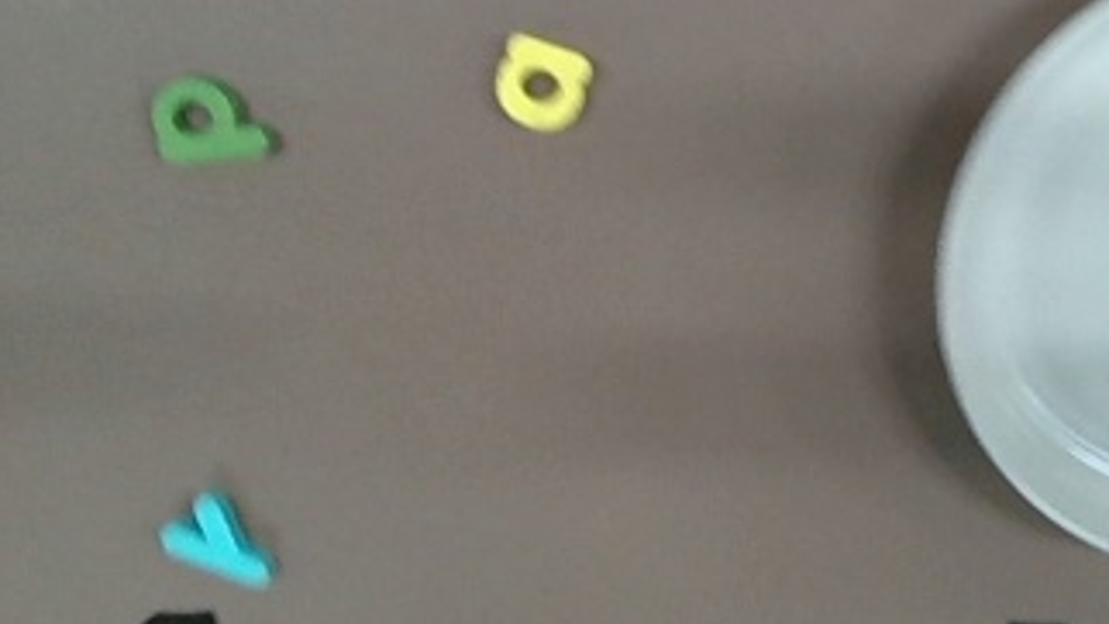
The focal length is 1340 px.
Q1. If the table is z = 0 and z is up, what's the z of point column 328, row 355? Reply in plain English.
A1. Measured up from the table, point column 328, row 355 is at 0.0 cm.

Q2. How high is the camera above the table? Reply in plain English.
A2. The camera is 39.8 cm above the table.

